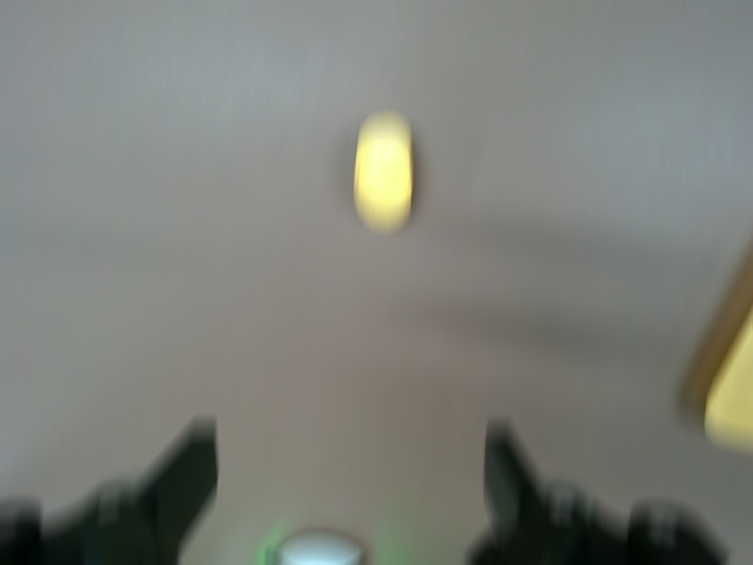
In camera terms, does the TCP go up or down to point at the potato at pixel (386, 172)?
up
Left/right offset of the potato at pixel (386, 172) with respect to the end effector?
right 0.6 inches
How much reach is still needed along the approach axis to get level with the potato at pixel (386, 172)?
10.3 inches
